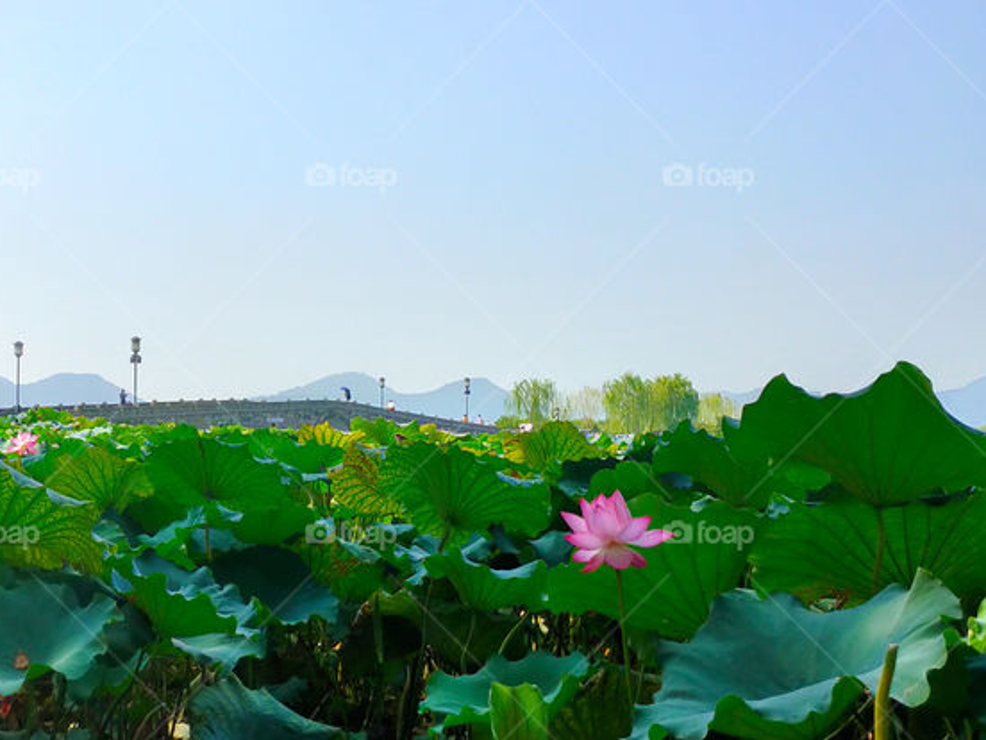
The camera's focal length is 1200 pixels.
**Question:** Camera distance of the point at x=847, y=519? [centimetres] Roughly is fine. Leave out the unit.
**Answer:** 211

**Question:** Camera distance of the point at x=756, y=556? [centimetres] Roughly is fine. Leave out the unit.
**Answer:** 213

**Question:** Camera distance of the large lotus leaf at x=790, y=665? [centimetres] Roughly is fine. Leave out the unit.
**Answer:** 205

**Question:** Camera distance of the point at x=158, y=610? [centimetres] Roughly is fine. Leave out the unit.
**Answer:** 219

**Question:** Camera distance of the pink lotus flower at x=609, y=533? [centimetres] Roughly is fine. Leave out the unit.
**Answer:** 209

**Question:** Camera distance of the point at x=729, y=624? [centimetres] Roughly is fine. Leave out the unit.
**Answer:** 207

